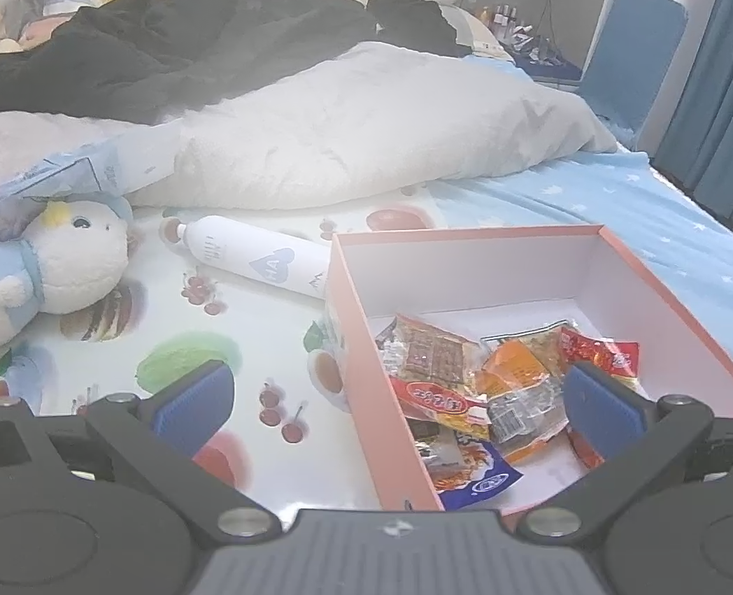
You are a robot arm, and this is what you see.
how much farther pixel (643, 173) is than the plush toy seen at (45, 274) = 56.2 cm
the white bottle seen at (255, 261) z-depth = 57.4 cm
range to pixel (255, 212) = 70.4 cm
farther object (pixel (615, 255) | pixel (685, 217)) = pixel (685, 217)
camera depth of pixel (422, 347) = 49.7 cm
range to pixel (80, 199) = 50.2 cm
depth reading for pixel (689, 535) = 5.2 cm
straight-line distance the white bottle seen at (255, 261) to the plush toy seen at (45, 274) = 23.3 cm
